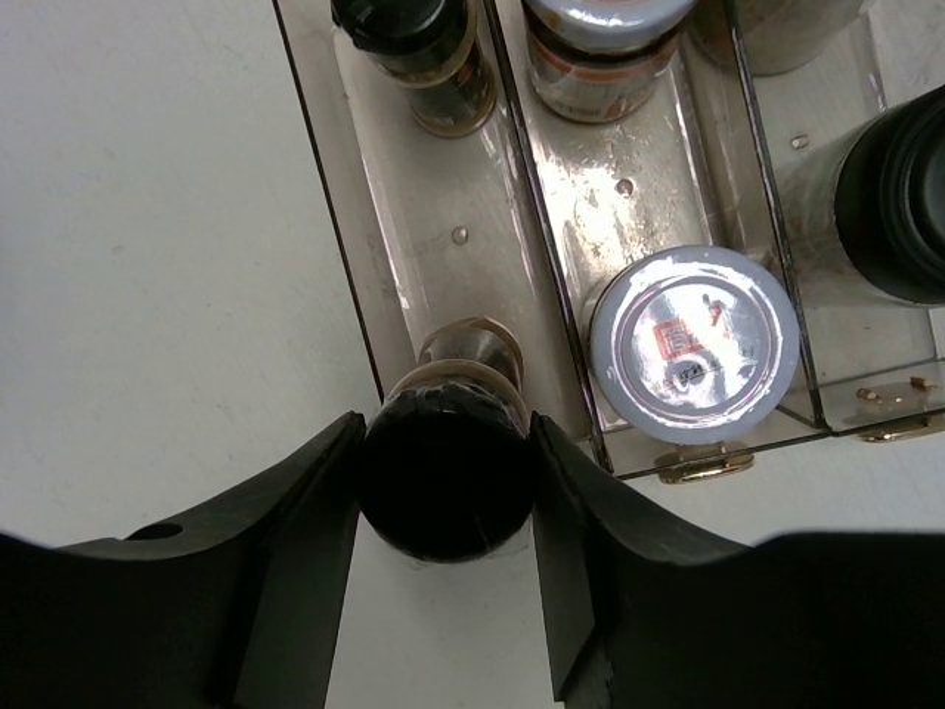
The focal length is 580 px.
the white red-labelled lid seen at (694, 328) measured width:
6 centimeters.
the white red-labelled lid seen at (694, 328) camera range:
17 centimeters.
